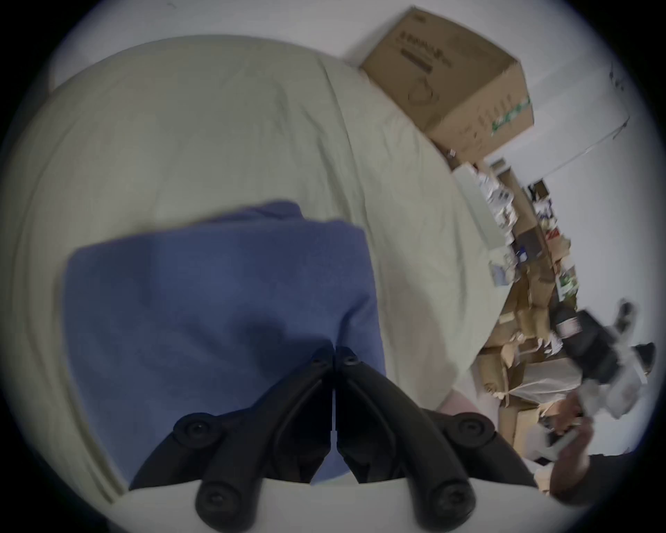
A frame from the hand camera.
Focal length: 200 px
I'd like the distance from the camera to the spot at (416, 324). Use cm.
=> Roughly 21.9 cm.
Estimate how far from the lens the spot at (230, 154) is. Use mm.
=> Roughly 161 mm.
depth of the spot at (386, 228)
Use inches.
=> Roughly 9.4 in.
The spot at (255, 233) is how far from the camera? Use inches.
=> Roughly 6.0 in.
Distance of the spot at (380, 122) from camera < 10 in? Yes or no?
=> No.
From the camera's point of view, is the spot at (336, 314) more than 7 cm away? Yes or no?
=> Yes.
